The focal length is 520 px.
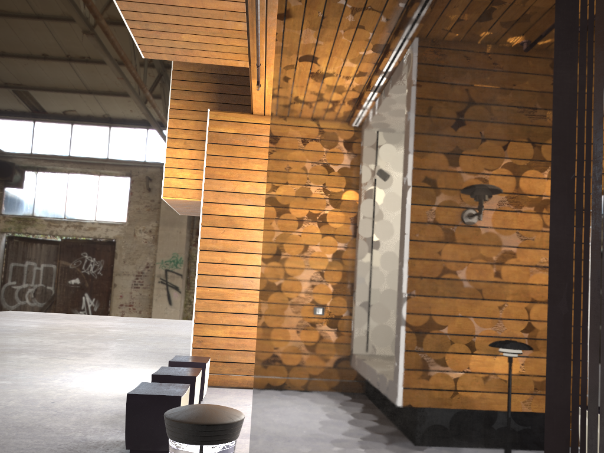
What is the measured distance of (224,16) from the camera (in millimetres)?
3811

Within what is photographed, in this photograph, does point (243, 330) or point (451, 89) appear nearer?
point (451, 89)

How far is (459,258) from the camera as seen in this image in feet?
4.50

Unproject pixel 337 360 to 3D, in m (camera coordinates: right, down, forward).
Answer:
(0.09, 0.27, 1.33)

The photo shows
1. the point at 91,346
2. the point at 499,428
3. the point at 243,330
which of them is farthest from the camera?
the point at 91,346

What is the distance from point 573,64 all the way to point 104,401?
4561 mm

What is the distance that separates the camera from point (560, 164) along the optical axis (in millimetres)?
1412

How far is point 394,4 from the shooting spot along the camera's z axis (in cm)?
141

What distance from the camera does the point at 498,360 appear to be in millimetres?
1361

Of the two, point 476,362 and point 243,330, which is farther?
point 243,330

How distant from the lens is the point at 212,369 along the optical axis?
18.7 feet

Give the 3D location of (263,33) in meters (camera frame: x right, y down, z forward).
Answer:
(-0.30, -1.69, 4.03)

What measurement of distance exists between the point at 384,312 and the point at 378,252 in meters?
0.16

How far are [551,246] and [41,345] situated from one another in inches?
335

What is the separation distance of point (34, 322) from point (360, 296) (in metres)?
12.7

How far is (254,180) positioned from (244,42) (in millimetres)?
1895

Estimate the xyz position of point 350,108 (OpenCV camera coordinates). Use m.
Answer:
(0.13, -0.38, 1.38)

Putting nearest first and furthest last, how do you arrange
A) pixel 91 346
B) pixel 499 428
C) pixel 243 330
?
pixel 499 428 < pixel 243 330 < pixel 91 346

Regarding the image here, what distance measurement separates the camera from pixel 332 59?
138cm

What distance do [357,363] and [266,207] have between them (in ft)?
1.51

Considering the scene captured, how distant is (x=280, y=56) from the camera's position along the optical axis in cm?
137

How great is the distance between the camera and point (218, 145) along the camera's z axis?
586 cm
